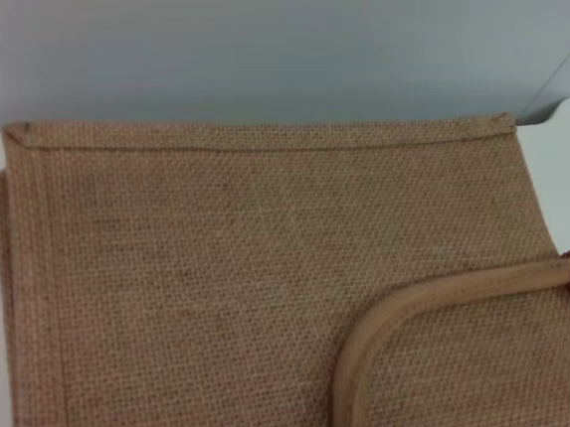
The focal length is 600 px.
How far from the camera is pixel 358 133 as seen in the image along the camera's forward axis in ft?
0.989

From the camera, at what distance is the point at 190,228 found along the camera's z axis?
0.822 feet

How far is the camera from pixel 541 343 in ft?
0.908

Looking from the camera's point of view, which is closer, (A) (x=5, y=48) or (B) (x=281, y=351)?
(B) (x=281, y=351)

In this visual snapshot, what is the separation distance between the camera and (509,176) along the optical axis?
0.319m

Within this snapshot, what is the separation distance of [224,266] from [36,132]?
0.306ft

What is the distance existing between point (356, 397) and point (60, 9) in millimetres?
202

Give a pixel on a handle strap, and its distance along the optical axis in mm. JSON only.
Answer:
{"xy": [429, 300], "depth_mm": 255}

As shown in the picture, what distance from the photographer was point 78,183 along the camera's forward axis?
0.798ft

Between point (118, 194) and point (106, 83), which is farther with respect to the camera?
point (106, 83)

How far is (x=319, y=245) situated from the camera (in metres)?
0.266

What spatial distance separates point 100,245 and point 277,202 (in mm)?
79

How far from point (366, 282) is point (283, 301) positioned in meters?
0.040

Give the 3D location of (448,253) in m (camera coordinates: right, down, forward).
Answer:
(0.076, 0.019, 0.286)

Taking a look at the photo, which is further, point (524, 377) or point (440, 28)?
point (440, 28)

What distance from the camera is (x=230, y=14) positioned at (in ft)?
0.962

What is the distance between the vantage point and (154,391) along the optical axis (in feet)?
0.691

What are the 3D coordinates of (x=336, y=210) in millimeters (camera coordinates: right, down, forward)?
(24, -2, 278)
